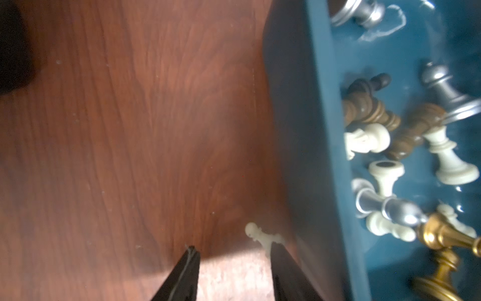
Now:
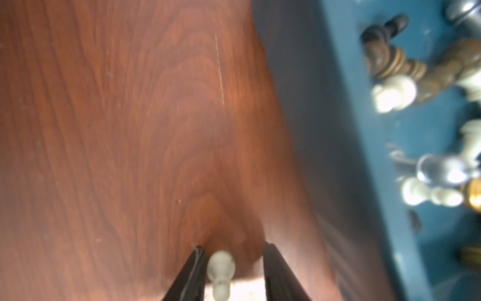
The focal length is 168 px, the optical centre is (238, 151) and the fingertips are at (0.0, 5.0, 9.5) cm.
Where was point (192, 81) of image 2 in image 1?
[230, 107]
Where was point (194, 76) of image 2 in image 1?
[232, 102]
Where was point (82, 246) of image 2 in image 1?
[122, 252]
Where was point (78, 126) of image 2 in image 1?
[126, 141]
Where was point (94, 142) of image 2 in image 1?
[140, 156]
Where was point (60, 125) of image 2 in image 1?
[109, 139]
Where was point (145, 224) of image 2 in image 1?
[181, 233]
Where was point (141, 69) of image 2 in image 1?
[187, 93]
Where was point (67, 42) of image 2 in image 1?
[121, 64]
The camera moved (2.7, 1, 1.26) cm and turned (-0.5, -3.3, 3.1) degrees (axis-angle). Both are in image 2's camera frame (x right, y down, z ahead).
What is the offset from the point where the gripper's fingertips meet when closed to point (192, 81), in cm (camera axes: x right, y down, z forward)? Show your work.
Same point in image 1: (230, 107)
Lens distortion: small
With the camera's turn undone = (230, 107) rotated by (0.5, 3.3, -3.1) degrees = (237, 106)
Disparity in x = 237 - 192 = 45 px
Pixels from centre = 237 - 238 = -1 px
Depth = (focal length * move right - pixels from centre * move ahead) / disparity = (168 * 2.7 - (-1) * 1.26) / 45 = (453.6 - (-1.26)) / 45 = 454.86 / 45 = 10.1 cm
Right of the camera ~ -2.8 cm
Down from the camera ~ -4.0 cm
Offset = (right, down, depth) - fingertips = (-2.8, -4.0, 10.1) - (0.0, 5.0, 9.5) = (-2.8, -9.0, 0.6) cm
Between the fingers? no
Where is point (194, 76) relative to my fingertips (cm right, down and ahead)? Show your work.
Same point in image 1: (232, 102)
Lens distortion: small
With the camera's turn undone = (232, 102) rotated by (0.5, 3.3, -3.1) degrees = (239, 101)
Disparity in x = 239 - 194 = 45 px
Pixels from centre = 239 - 238 = 1 px
Depth = (focal length * move right - pixels from centre * move ahead) / disparity = (168 * 2.7 - 1 * 1.26) / 45 = (453.6 - 1.26) / 45 = 452.34 / 45 = 10.1 cm
Right of the camera ~ -2.6 cm
Down from the camera ~ -4.2 cm
Offset = (right, down, depth) - fingertips = (-2.6, -4.2, 10.1) - (0.0, 5.0, 9.5) = (-2.6, -9.2, 0.6) cm
Between the fingers? no
